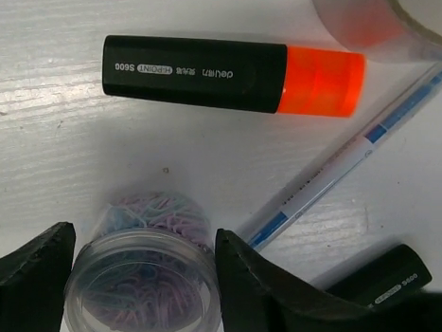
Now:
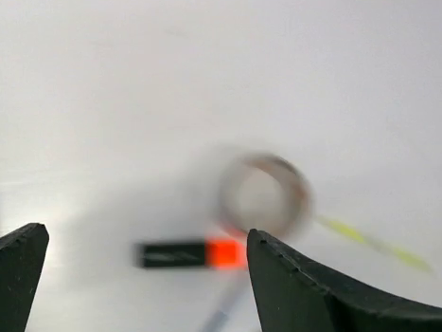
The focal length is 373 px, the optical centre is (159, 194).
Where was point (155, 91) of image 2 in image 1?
out of view
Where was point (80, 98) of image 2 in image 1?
out of view
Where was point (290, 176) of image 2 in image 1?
out of view
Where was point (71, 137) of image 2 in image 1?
out of view
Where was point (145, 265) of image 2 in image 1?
[143, 96]
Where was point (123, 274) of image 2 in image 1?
[97, 112]
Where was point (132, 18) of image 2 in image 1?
out of view
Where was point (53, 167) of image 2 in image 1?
out of view
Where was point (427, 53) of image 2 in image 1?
out of view
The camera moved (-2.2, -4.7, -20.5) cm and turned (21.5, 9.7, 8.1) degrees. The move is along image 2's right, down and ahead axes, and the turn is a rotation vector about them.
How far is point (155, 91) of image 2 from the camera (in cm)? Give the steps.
Same point in image 1: out of view, so can't triangulate
Depth by eye ≈ 39.0 cm
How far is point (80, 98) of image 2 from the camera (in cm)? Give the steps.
Same point in image 1: out of view, so can't triangulate
Depth by eye ≈ 37.6 cm
